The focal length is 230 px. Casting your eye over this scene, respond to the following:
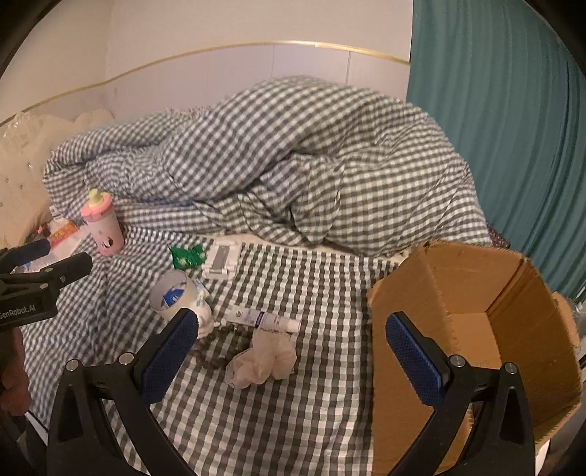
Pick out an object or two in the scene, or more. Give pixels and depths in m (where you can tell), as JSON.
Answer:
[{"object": "green foil wrapper", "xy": [186, 255], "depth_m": 0.399}, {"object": "grey panel", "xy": [221, 261], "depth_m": 0.404}, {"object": "purple label band", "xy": [262, 319]}, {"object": "crumpled cream tissue wad", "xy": [262, 360], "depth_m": 0.242}]

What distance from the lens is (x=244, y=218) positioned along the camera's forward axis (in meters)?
0.49

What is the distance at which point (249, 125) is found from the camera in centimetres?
35.3

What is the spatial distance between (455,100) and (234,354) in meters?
1.56

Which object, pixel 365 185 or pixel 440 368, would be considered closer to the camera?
pixel 440 368

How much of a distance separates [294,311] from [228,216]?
10.13 inches

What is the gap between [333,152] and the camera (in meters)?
0.39

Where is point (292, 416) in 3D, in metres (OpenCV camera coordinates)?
(0.000, 0.209, 0.218)

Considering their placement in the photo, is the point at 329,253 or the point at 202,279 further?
the point at 329,253

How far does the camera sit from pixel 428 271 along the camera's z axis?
0.21 metres

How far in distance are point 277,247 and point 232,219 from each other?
0.12 metres

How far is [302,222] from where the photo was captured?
1.423 ft

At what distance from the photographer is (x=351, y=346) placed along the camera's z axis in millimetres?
291

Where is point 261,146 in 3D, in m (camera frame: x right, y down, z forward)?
(-0.056, -0.174, 0.369)

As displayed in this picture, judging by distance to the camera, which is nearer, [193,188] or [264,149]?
[264,149]

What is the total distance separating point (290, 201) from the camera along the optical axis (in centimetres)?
42.7

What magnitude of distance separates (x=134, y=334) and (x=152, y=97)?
149.3 cm

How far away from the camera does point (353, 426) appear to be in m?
0.20
